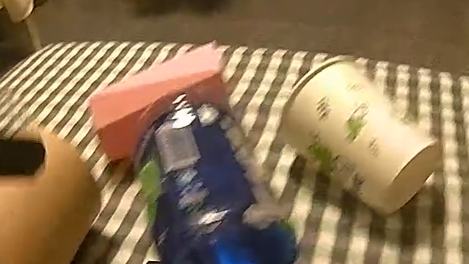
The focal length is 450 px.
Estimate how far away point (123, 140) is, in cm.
28.6
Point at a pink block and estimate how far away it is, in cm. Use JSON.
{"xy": [121, 106], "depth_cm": 27.8}
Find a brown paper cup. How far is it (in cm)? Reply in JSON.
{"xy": [3, 252], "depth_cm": 16.8}
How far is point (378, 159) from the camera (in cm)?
23.8
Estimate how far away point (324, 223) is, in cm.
26.4
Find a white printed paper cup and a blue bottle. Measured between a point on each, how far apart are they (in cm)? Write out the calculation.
White printed paper cup: at (337, 120), depth ~ 25.1 cm
Blue bottle: at (223, 236), depth ~ 18.7 cm
Gap across the image ~ 7.6 cm
Depth gap = 25.1 - 18.7 = 6.4 cm
Total distance = sqrt(gap across the image**2 + depth gap**2) = sqrt(7.6**2 + 6.4**2) = 9.9 cm
